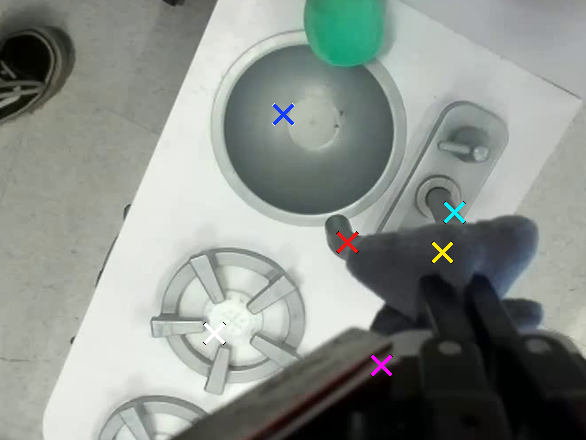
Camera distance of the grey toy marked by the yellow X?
That's 169mm.
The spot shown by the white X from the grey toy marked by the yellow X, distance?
~453mm
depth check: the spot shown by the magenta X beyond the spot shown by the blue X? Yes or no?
No.
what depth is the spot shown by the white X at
Roughly 598mm from the viewpoint.
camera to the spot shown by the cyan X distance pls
466mm.
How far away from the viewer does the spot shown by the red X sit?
Depth: 426mm.
